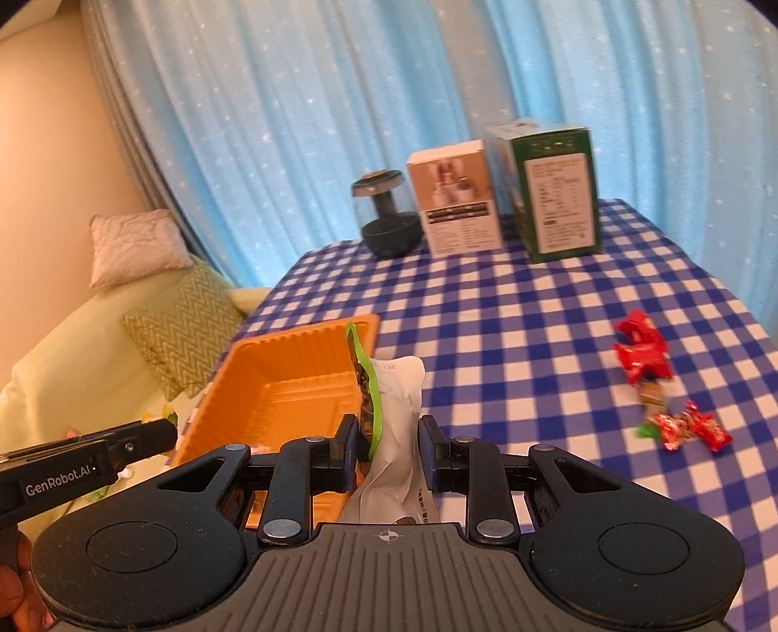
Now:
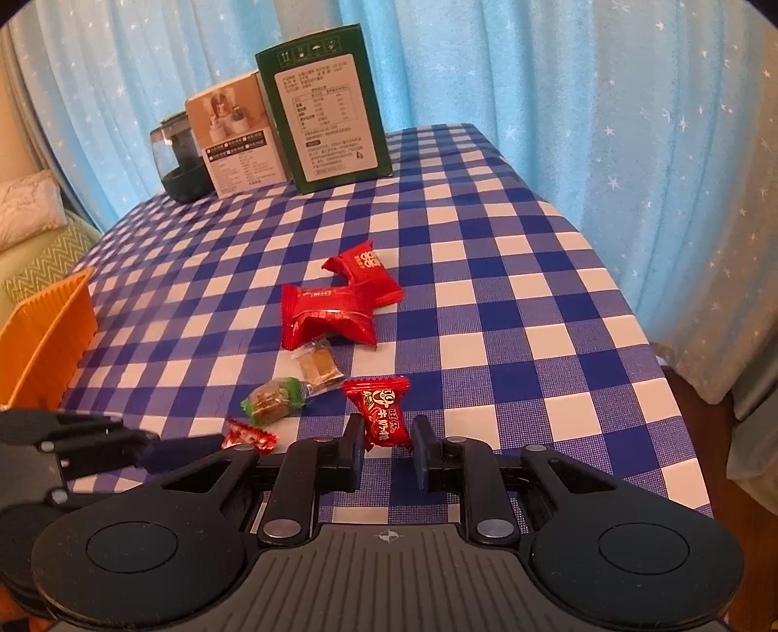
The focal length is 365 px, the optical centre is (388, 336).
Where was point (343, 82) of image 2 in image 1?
[576, 175]
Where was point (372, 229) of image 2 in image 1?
[621, 299]
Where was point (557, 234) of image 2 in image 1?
[728, 302]
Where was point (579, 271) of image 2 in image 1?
[747, 327]
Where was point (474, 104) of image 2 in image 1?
[623, 182]
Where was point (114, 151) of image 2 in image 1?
[250, 198]
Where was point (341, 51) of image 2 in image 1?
[576, 149]
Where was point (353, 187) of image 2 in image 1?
[578, 261]
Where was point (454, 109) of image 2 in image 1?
[608, 186]
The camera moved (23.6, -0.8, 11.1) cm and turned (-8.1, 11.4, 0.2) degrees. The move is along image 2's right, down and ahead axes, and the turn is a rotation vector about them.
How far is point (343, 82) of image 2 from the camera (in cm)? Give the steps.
In image 1: (576, 175)
Lens distortion: too large to triangulate
Depth ≈ 34.1 cm
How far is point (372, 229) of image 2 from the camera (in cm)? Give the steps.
In image 1: (621, 299)
Lens distortion: too large to triangulate
Depth ≈ 34.0 cm
